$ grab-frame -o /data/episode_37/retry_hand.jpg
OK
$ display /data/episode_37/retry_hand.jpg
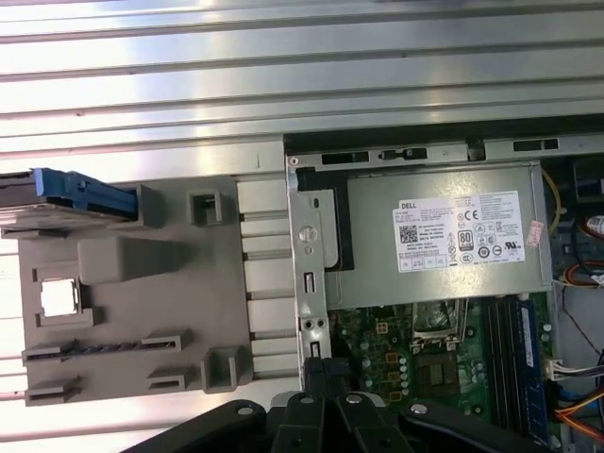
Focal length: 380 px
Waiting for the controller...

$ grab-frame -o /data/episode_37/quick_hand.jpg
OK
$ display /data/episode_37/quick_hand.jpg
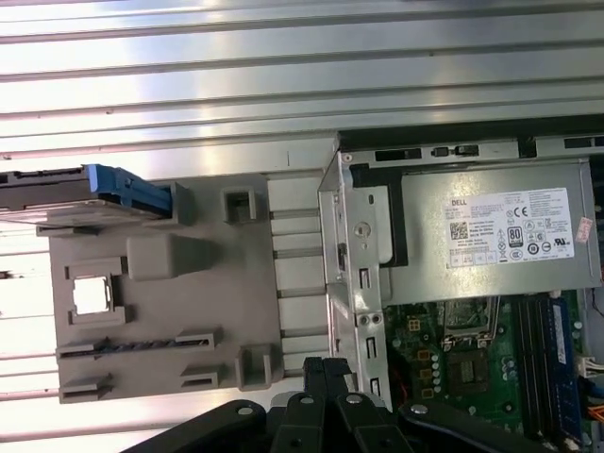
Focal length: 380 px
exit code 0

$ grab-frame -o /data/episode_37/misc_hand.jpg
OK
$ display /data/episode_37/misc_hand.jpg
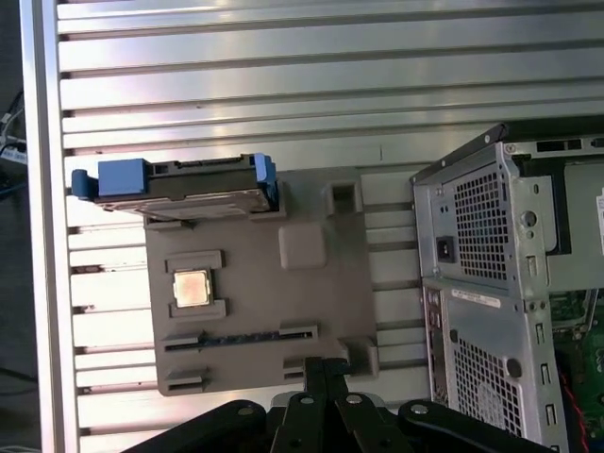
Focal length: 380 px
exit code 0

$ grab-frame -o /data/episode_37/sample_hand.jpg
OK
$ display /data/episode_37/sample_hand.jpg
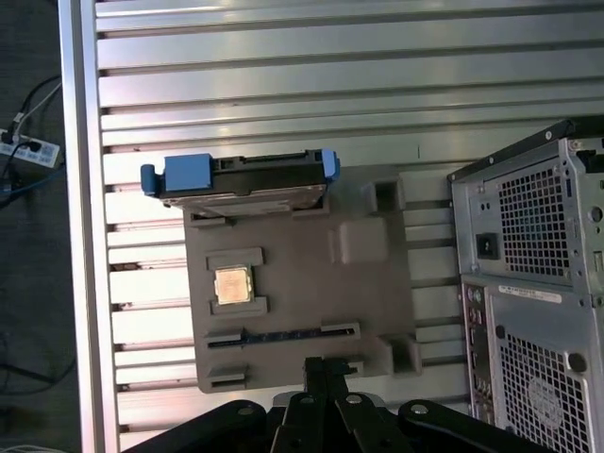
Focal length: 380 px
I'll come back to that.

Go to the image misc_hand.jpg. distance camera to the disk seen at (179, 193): 22.2 centimetres
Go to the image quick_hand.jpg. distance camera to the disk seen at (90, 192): 22.0 centimetres
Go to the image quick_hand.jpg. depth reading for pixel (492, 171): 22.3 centimetres
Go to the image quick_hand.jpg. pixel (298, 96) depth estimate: 38.4 centimetres
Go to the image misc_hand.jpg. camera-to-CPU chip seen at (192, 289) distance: 35.3 centimetres
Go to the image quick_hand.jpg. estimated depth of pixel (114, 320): 35.2 centimetres
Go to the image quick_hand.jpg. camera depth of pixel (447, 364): 35.7 centimetres
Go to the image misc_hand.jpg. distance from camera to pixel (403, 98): 38.7 centimetres
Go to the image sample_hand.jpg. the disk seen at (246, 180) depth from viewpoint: 22.3 centimetres
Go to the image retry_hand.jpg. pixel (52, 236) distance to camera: 35.0 centimetres
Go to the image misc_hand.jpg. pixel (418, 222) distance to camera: 37.2 centimetres
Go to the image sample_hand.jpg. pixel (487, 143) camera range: 38.7 centimetres
